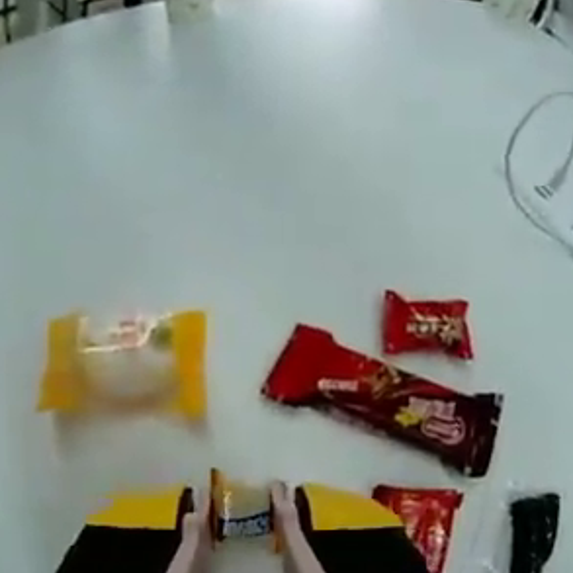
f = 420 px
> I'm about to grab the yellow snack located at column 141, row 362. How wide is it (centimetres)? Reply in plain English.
Edge to edge, the yellow snack located at column 141, row 362 spans 3.7 cm.
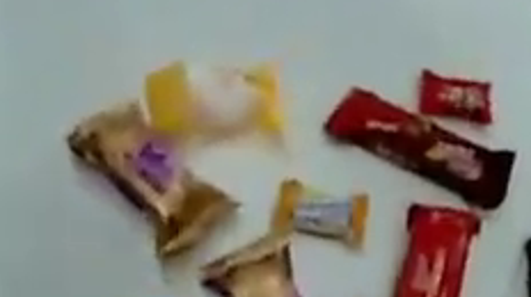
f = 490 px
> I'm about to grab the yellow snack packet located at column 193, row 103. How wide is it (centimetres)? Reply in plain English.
Edge to edge, the yellow snack packet located at column 193, row 103 spans 3.6 cm.
